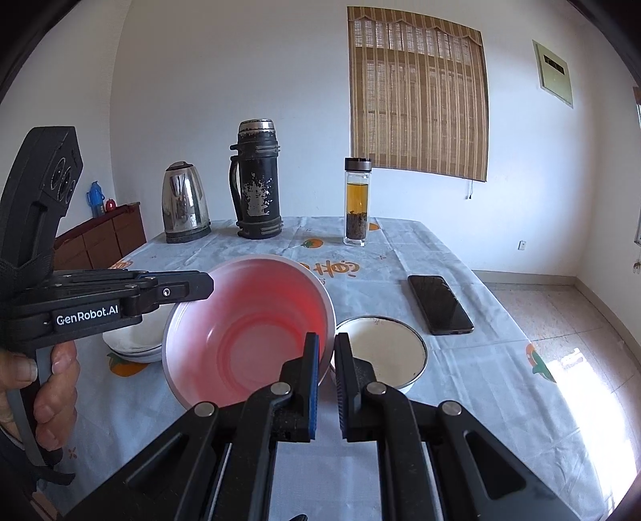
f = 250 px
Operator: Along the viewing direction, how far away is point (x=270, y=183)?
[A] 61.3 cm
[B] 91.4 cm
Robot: A
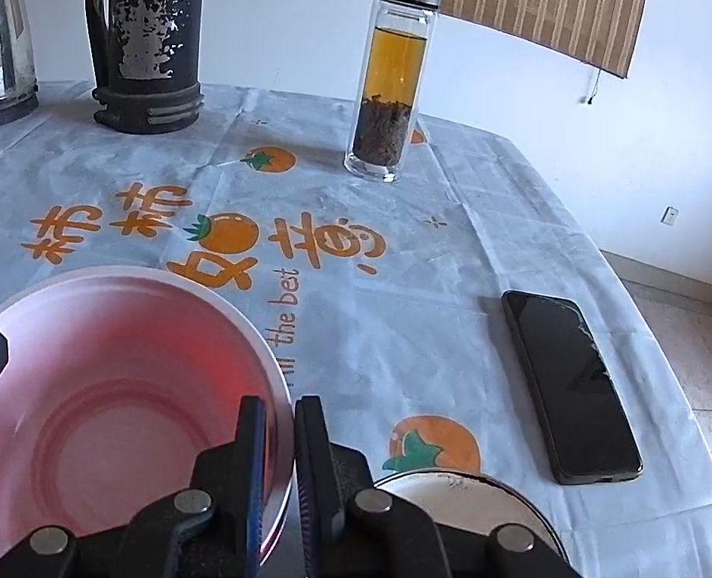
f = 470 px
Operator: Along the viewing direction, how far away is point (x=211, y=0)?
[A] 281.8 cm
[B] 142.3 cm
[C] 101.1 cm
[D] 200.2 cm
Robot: B
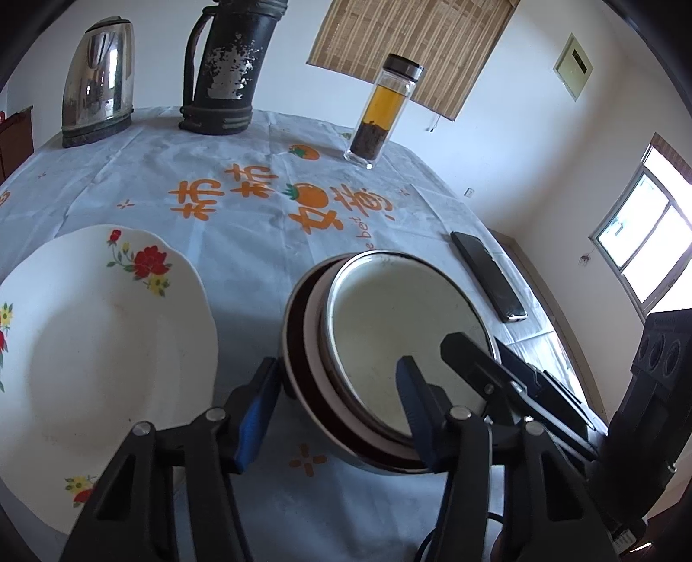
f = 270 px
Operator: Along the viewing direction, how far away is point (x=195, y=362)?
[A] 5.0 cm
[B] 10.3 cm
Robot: B
